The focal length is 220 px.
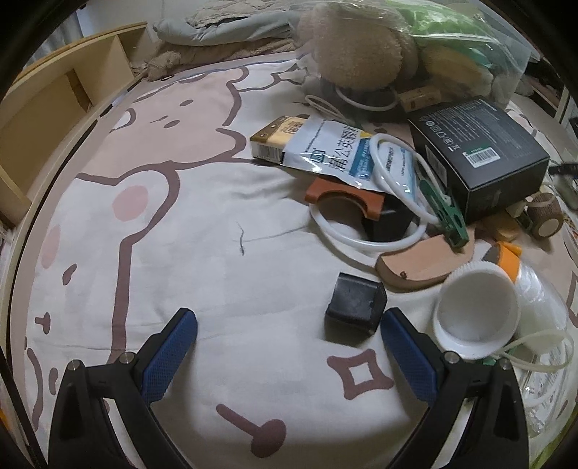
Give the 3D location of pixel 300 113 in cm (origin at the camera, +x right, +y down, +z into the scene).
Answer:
(1.6, -16.1, 23.3)

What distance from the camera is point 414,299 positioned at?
10.8 centimetres

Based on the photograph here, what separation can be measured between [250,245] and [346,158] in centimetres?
8.6

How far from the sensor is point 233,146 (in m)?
0.207

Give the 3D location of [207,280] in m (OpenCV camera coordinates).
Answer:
(-0.048, 0.020, 0.127)

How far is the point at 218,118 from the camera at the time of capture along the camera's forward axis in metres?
0.247

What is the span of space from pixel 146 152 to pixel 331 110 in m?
0.220

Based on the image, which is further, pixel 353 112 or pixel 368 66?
pixel 353 112

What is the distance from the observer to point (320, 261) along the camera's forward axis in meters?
0.130

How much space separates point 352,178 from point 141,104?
42.9 cm

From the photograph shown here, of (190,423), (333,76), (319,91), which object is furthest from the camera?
(319,91)

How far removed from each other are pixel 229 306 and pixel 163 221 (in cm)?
9.0

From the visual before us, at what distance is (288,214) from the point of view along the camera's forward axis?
0.495 feet

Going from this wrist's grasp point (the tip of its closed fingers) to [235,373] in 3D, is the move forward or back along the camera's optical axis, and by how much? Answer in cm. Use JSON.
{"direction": "back", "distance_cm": 3.4}

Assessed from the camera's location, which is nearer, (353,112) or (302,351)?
(302,351)

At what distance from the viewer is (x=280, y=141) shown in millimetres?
164

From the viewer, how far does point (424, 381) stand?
60 mm

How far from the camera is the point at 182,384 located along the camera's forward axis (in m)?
0.092

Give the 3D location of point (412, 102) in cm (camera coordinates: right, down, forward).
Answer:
(14.8, -17.2, 19.0)

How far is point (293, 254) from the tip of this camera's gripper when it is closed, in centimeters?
3.1

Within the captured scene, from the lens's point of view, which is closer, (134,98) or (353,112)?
(353,112)

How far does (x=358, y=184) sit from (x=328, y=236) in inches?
1.53

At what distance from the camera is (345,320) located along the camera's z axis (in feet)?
0.313

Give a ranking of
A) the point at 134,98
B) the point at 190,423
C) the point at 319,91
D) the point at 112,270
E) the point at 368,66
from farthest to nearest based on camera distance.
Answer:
the point at 134,98, the point at 319,91, the point at 368,66, the point at 112,270, the point at 190,423

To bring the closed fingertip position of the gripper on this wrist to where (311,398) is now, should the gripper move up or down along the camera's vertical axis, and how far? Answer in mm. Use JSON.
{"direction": "down", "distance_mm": 37}

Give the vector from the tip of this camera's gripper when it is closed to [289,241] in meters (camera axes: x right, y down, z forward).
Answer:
(0.002, -0.038, 0.009)

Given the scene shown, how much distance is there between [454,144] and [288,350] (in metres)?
0.178
